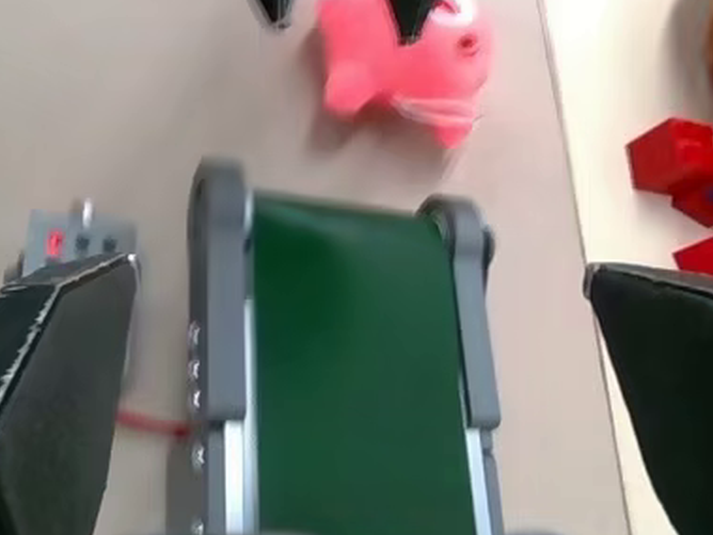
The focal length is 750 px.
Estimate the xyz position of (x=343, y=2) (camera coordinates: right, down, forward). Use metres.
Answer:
(-0.006, -0.122, 0.336)

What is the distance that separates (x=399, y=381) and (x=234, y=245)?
75 mm

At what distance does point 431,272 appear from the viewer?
28.5cm

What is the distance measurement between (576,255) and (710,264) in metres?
0.075

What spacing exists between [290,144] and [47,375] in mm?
287

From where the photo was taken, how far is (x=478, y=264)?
29.0 centimetres

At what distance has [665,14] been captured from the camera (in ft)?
1.673

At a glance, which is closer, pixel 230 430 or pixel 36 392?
pixel 36 392

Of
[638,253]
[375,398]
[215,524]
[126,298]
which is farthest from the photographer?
[638,253]

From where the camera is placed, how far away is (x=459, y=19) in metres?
0.345

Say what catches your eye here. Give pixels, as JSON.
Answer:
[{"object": "pink plush toy", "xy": [401, 59]}]

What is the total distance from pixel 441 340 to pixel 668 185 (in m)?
0.238

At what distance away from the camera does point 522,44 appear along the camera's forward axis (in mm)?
444

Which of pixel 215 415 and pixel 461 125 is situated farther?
pixel 461 125

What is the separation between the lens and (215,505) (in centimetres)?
22.4

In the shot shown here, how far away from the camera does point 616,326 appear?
0.102 m

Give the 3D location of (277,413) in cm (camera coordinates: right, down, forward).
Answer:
(-2.5, 4.6, 24.0)

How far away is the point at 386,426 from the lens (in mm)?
257
